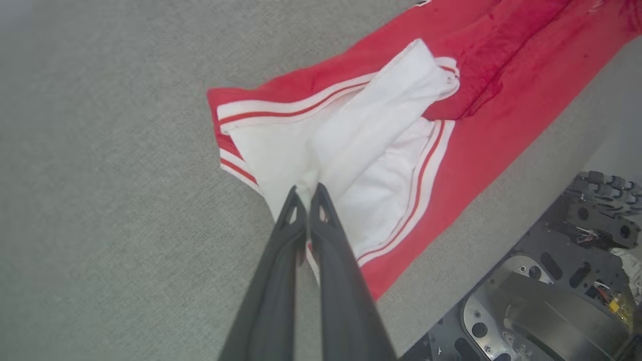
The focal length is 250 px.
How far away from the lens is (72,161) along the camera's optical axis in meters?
0.20

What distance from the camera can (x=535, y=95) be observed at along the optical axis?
22.8 cm

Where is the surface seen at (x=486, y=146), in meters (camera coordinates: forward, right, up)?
(0.221, 0.149, 0.023)

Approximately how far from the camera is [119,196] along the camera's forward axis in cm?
20.0

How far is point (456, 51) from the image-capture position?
0.22 m

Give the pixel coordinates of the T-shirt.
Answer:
(501, 115)

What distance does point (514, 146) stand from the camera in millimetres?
228

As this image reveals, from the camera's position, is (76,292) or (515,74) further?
(515,74)

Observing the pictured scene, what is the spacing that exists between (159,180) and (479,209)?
0.29 meters

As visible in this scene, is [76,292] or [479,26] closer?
[76,292]

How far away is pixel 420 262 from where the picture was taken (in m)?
0.22

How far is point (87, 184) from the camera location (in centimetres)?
20.0

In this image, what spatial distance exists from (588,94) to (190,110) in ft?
1.34

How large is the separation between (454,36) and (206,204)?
0.27m

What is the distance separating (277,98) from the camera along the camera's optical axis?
0.633ft

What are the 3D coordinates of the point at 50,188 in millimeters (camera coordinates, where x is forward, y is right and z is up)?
(199, -237, -15)

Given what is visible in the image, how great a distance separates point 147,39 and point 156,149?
106 mm
